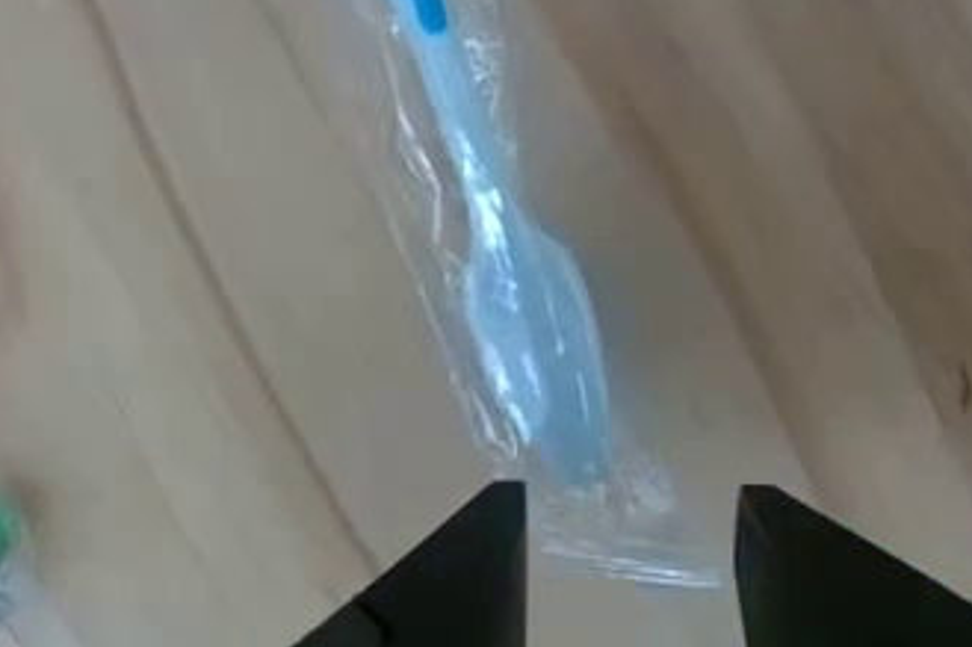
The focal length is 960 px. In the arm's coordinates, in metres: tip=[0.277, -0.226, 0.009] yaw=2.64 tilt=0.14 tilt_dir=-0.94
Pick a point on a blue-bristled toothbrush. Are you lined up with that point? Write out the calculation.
Blue-bristled toothbrush: at (524, 291)
Going straight down, the gripper lands at: (640, 455)
Gap right in the picture ≈ -0.016 m
Gap up in the picture ≈ 0.022 m
Picture right, in the arm's axes = (cos(yaw), sin(yaw)) = (cos(2.64), sin(2.64)) = (-0.877, 0.481)
Picture up, in the arm's axes = (-sin(yaw), cos(yaw)) = (-0.481, -0.877)
Move = gap right × picture right + gap up × picture up = -0.016 × (-0.877, 0.481) + 0.022 × (-0.481, -0.877) = (0.003, -0.027) m
Goal = tip + move = (0.277, -0.226) + (0.003, -0.027) = (0.280, -0.253) m
Distance to move = √(0.003² + (-0.027)²) = 0.027 m
Lined up (within 0.02 m)? 0.027 ≥ 0.02, so no
